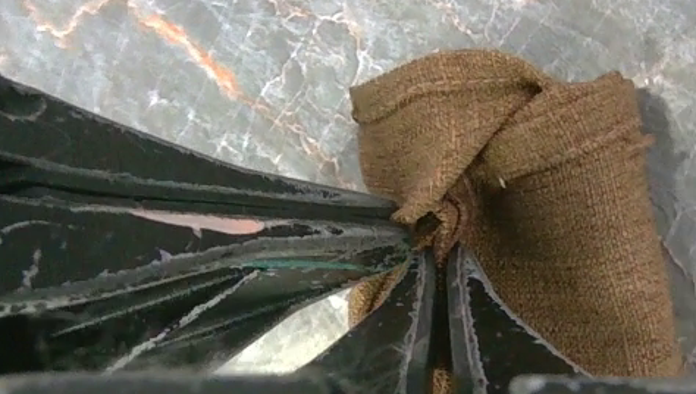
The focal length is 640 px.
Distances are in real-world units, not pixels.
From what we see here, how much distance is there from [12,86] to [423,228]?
0.08 metres

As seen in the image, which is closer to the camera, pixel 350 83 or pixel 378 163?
pixel 378 163

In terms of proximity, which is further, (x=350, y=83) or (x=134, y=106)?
(x=134, y=106)

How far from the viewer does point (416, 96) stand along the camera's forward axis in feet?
0.43

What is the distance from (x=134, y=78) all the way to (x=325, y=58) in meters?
0.09

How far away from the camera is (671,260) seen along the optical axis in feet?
0.46

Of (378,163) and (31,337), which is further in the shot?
(378,163)

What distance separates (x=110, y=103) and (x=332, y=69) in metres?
0.11

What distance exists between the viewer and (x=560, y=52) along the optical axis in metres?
0.15

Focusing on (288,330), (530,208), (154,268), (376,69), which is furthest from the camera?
(288,330)

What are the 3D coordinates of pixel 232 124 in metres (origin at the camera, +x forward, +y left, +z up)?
(0.225, 0.038, 0.025)

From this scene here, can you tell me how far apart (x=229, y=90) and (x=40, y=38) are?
0.12 m

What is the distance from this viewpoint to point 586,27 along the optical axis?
0.15 m

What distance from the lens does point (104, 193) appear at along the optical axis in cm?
10.8

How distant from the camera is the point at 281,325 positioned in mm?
213

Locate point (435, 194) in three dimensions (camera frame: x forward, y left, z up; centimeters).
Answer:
(13.1, -1.9, 0.0)

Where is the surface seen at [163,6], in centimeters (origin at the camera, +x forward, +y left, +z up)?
(24.4, 6.6, 7.0)

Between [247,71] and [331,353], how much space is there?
0.486 ft

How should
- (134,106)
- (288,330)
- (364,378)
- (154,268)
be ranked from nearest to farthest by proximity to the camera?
(364,378), (154,268), (288,330), (134,106)

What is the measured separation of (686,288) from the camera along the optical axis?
5.39 inches

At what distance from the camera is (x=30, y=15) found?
0.976 ft

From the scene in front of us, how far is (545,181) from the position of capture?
12.5 centimetres
